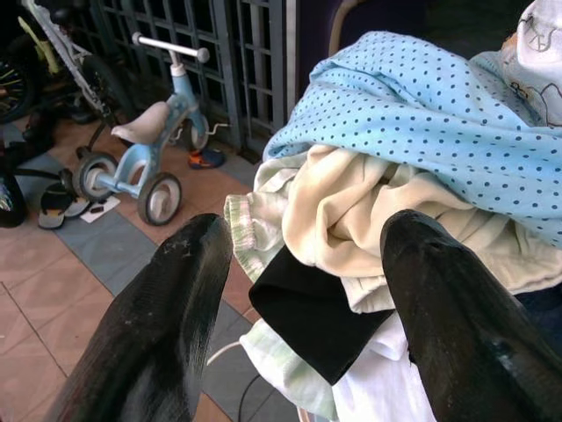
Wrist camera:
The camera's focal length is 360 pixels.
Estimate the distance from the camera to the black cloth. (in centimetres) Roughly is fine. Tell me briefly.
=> 23 centimeters.
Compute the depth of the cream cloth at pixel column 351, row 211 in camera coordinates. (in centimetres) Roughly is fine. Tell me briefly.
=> Roughly 21 centimeters from the viewpoint.
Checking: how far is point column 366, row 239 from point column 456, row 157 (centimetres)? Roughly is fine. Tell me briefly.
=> Estimated: 6 centimeters.
